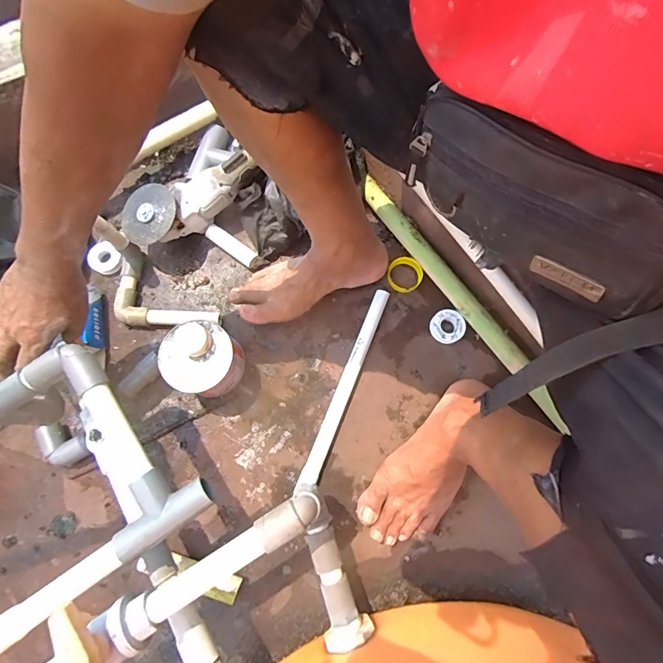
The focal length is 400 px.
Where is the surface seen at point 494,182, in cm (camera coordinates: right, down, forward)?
(10.2, -9.4, 25.1)

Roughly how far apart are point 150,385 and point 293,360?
21.8cm

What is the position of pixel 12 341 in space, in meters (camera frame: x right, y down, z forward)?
(-0.360, 0.010, 0.451)

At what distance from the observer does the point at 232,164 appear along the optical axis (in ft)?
1.998

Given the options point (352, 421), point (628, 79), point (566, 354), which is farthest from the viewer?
point (352, 421)

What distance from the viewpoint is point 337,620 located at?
47.4cm

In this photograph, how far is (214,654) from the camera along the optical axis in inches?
17.48

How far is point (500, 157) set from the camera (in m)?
0.237

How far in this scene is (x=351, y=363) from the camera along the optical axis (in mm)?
619

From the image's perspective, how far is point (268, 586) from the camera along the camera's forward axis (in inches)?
22.28

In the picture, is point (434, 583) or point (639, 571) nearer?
point (639, 571)

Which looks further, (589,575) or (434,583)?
(434,583)

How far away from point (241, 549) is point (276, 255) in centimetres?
43.0

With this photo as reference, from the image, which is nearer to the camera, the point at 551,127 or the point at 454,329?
the point at 551,127

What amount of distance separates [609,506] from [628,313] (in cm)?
11.8

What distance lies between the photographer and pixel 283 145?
1.350ft

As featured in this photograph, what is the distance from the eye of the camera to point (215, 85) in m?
0.361

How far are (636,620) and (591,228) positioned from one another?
20.3 centimetres

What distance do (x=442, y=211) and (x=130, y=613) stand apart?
452 millimetres

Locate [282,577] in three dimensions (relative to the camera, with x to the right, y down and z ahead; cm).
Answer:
(-6.8, 33.6, 56.8)

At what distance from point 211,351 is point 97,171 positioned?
27.5 centimetres

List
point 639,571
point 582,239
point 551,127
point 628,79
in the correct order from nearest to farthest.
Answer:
point 628,79, point 551,127, point 639,571, point 582,239

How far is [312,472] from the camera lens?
58.4cm
